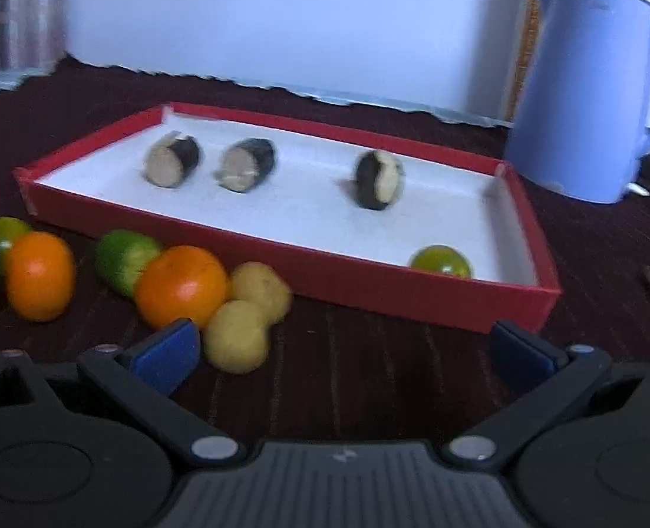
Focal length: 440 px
Q1. Looking at this photo, is the surface at (43, 299) or the surface at (554, 32) farther from where the picture was taken? Reply in plain English.
A1. As for the surface at (43, 299) and the surface at (554, 32), the farther away is the surface at (554, 32).

Q2. Looking at this photo, is the surface at (103, 333) or the surface at (183, 78) farther from where the picture was taken? Reply in plain English.
A2. As for the surface at (103, 333) and the surface at (183, 78), the farther away is the surface at (183, 78).

Q3. Looking at this photo, is the surface at (471, 163) or the surface at (294, 238) farther from where the picture was taken? Reply in plain English.
A3. As for the surface at (471, 163) and the surface at (294, 238), the farther away is the surface at (471, 163).

